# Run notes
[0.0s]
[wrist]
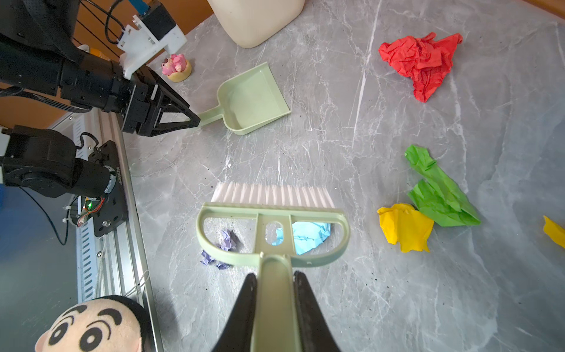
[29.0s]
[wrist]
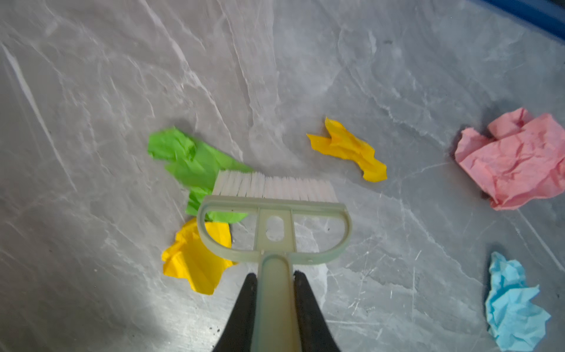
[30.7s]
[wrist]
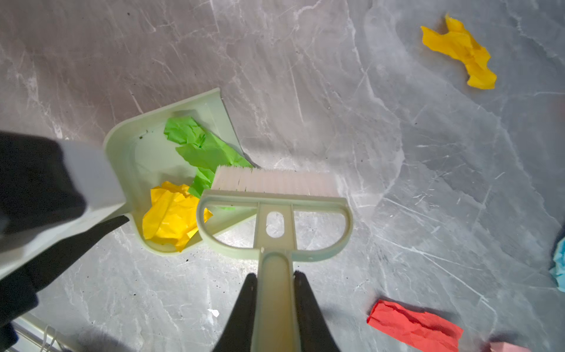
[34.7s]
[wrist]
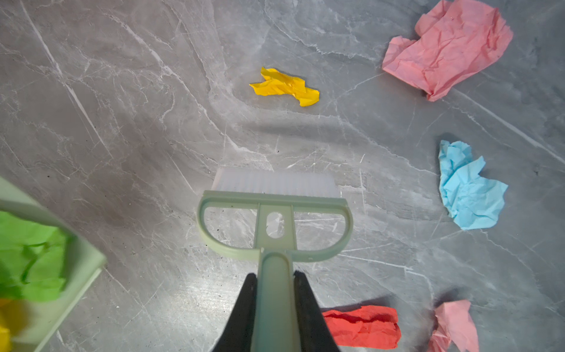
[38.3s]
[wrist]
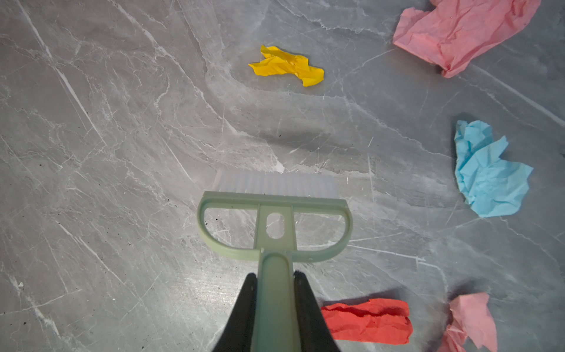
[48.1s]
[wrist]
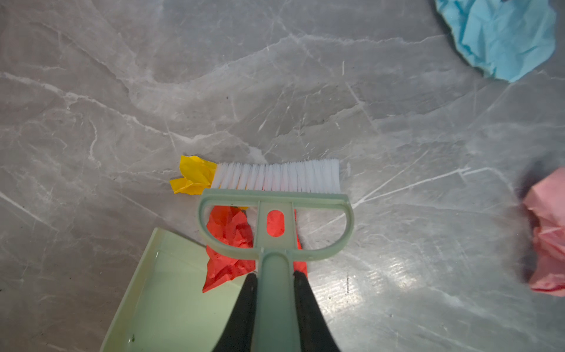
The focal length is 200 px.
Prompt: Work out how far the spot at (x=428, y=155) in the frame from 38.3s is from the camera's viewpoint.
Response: 21.3 centimetres

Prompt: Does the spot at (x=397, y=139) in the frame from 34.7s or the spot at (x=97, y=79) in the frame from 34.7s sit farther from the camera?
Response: the spot at (x=97, y=79) in the frame from 34.7s

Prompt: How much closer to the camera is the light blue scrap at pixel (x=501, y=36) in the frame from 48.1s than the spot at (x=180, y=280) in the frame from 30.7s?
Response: 7.7 centimetres

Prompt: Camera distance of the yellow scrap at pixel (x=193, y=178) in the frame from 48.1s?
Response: 18.6 centimetres

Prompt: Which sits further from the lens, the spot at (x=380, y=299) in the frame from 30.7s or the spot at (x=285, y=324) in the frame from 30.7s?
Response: the spot at (x=380, y=299) in the frame from 30.7s

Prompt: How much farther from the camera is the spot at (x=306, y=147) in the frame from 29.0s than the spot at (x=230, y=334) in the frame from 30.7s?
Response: 14.4 centimetres

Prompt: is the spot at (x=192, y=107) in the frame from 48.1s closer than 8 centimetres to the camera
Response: no

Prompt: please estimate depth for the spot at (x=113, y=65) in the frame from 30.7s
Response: 21.7 centimetres

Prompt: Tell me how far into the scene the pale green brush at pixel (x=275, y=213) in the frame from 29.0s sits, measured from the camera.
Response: 11.1 centimetres

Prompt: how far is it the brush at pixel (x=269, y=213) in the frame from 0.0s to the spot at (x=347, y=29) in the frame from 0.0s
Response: 39.1 centimetres

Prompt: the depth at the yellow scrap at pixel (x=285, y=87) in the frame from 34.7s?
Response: 24.8 centimetres

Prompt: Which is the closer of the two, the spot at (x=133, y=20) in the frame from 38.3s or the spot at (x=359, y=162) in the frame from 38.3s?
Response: the spot at (x=359, y=162) in the frame from 38.3s

